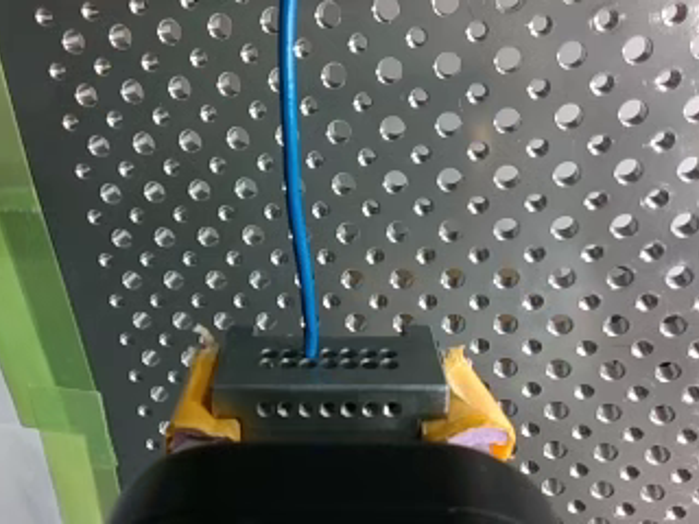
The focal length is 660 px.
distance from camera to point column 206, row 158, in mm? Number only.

259

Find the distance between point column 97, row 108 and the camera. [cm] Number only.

25.9

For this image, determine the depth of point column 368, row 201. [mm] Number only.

256

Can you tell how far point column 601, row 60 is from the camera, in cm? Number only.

22.2

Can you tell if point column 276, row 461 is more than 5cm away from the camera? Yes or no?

yes

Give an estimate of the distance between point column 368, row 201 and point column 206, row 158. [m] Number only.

0.066

